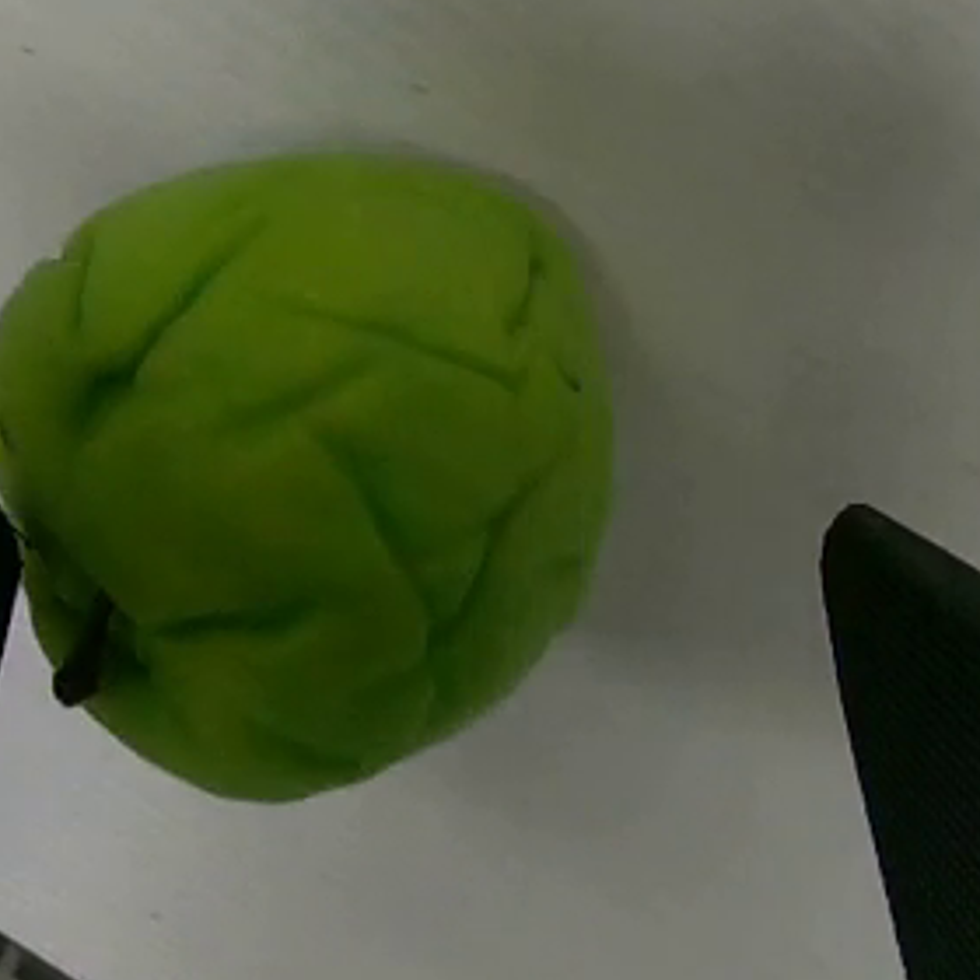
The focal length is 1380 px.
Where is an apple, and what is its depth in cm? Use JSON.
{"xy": [302, 474], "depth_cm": 13.1}
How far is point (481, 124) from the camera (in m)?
0.168
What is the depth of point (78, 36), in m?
0.176
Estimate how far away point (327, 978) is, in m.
0.267
